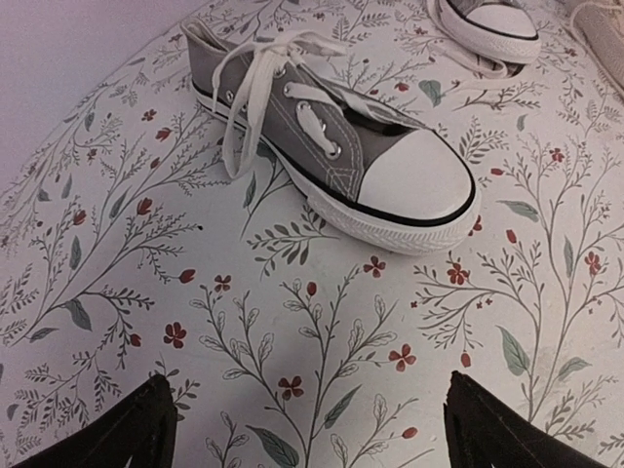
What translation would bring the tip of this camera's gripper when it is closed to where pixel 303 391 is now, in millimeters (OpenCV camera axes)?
(-3, 36, 72)

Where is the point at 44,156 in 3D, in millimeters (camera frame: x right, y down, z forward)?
(-310, -85, 298)

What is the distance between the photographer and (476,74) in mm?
249

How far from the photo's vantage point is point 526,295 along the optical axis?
167 millimetres

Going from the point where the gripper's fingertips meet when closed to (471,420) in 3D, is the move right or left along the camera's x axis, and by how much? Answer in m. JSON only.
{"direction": "right", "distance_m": 0.045}

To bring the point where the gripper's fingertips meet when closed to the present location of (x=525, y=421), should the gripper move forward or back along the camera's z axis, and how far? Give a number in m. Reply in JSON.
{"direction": "back", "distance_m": 0.033}

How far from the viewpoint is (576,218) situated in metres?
0.180

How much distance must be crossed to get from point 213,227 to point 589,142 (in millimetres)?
308

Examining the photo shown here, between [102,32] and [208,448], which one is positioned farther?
[102,32]

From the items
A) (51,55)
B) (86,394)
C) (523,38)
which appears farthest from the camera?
(51,55)

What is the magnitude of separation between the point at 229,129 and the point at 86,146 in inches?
7.81

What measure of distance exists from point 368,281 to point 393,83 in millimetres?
170

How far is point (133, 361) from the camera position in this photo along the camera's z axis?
18.4 cm

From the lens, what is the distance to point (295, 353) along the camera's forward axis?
0.175 m

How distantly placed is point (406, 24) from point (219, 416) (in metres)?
0.377

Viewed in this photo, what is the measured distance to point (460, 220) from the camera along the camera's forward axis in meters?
0.155

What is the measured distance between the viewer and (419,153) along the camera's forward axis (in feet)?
0.547

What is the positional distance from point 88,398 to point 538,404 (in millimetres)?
286

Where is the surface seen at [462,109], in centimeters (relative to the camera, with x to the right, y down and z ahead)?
(12.1, -9.5, 23.3)

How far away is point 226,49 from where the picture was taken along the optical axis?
0.207 meters

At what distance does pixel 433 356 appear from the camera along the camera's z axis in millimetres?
163

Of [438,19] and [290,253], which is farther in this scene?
[438,19]

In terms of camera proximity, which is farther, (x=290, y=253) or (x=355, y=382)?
(x=290, y=253)

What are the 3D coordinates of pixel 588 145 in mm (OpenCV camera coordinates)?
(232, -69, 202)

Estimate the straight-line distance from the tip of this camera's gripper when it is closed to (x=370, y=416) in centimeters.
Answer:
8.3

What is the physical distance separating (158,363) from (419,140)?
0.203 metres

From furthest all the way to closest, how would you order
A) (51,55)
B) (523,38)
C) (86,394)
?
(51,55), (523,38), (86,394)
